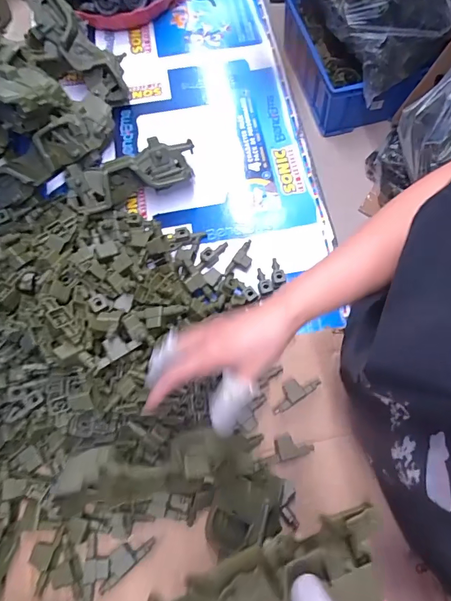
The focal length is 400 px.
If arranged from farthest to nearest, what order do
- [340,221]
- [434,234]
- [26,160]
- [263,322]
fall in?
1. [340,221]
2. [26,160]
3. [263,322]
4. [434,234]

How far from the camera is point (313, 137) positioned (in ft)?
4.916

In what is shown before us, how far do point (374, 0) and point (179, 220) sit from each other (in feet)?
3.272

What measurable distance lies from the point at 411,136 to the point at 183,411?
1002mm

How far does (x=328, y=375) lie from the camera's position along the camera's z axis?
1.673 ft

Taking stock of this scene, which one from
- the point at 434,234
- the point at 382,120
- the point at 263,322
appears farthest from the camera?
the point at 382,120

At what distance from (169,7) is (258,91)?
0.271 metres

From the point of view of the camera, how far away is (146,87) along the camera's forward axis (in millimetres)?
679

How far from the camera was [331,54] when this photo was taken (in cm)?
131.6

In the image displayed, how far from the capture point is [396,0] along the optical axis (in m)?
1.028

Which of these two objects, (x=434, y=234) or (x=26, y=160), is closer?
(x=434, y=234)

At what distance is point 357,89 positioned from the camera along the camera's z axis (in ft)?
4.078

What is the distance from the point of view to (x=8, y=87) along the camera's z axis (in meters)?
0.467

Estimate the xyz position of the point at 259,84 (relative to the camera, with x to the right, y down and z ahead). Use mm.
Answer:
(61, -378, 664)

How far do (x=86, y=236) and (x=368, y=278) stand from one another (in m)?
0.389

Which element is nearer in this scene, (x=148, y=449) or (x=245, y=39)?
(x=148, y=449)

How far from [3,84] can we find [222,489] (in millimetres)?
511

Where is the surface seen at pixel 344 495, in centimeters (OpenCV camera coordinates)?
(14.4, 22.8, 47.6)

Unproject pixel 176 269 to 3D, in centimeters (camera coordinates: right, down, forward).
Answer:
(-6.5, -4.6, 55.8)

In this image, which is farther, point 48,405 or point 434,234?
point 48,405

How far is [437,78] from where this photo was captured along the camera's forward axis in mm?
1222

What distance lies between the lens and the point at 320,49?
1310 millimetres

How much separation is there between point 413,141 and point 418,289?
0.992 meters
